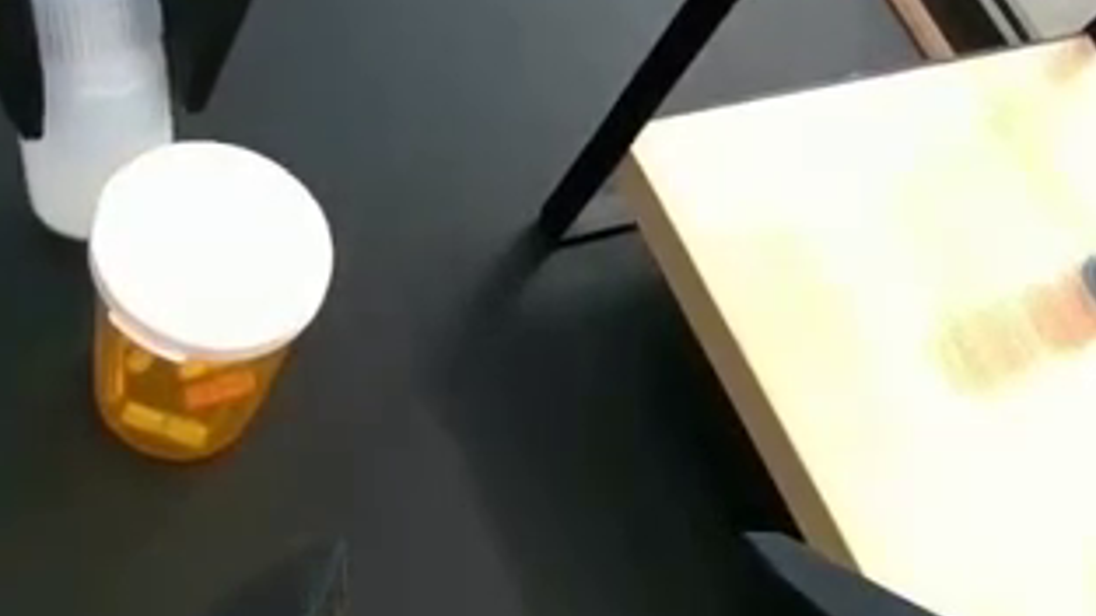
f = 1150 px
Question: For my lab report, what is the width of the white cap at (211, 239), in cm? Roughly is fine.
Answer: 4 centimeters

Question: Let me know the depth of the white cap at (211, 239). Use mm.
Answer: 212 millimeters

